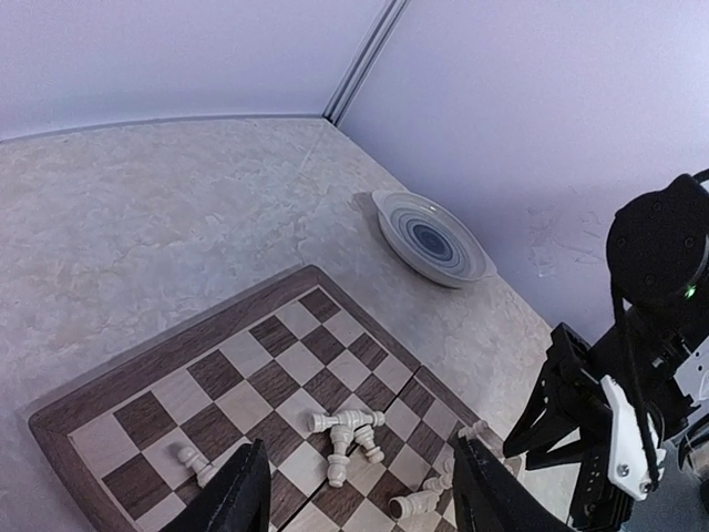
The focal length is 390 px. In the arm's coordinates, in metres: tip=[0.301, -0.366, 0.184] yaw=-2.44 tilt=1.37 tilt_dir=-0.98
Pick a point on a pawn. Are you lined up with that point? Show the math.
Pawn: pixel (193, 460)
Spot straight below the gripper: below the image
Offset right in the image ≈ -0.034 m
Offset up in the image ≈ 0.042 m
Image right, in the arm's axes = (cos(yaw), sin(yaw)) = (cos(-2.44), sin(-2.44)) = (-0.764, -0.645)
Image up, in the arm's axes = (-sin(yaw), cos(yaw)) = (0.645, -0.764)
Move = offset right * image right + offset up * image up = -0.034 * (-0.764, -0.645) + 0.042 * (0.645, -0.764) = (0.053, -0.010) m
Goal = tip + move = (0.301, -0.366) + (0.053, -0.010) = (0.354, -0.376) m
Distance to move = sqrt(0.053^2 + (-0.010)^2) = 0.054 m
Lined up (within 0.02 m)? 0.054 >= 0.02, so no
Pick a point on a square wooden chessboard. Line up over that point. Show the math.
Square wooden chessboard: pixel (291, 351)
Spot straight below the gripper: below the image
Offset right in the image ≈ 0.020 m
Offset up in the image ≈ 0.147 m
Image right, in the arm's axes = (cos(yaw), sin(yaw)) = (cos(-2.44), sin(-2.44)) = (-0.764, -0.645)
Image up, in the arm's axes = (-sin(yaw), cos(yaw)) = (0.645, -0.764)
Move = offset right * image right + offset up * image up = 0.020 * (-0.764, -0.645) + 0.147 * (0.645, -0.764) = (0.080, -0.125) m
Goal = tip + move = (0.301, -0.366) + (0.080, -0.125) = (0.381, -0.491) m
Distance to move = sqrt(0.080^2 + (-0.125)^2) = 0.148 m
Already lined up (within 0.02 m)? 0.148 >= 0.02, so no
